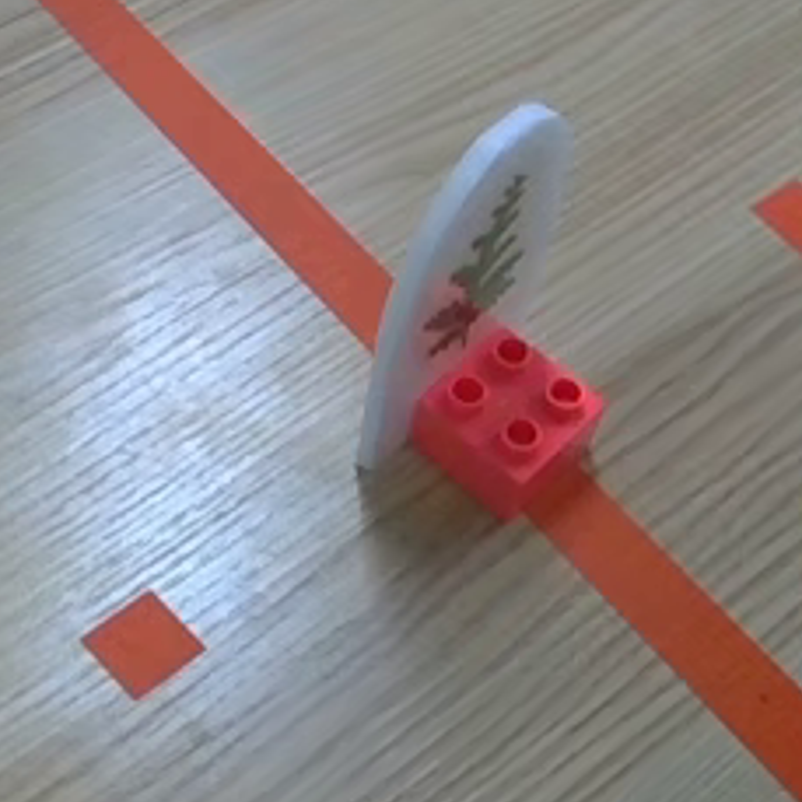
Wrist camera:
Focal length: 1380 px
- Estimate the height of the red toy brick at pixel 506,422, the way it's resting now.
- It stands 2.5cm high.
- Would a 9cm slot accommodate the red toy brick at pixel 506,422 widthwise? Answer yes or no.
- Yes
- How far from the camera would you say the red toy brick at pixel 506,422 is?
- It's roughly 31.1cm from the lens.
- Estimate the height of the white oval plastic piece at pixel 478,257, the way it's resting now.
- It's 9.3cm tall.
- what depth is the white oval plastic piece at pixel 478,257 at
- Roughly 28.7cm.
